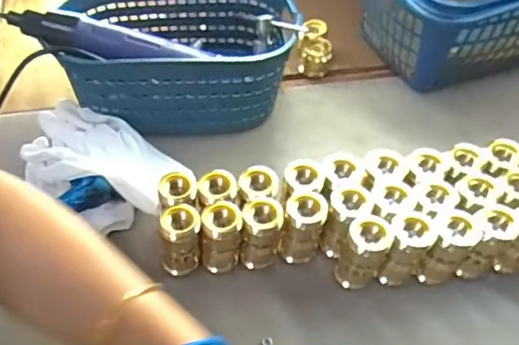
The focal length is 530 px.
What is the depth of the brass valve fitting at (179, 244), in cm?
43.7
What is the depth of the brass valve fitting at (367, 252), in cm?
42.3
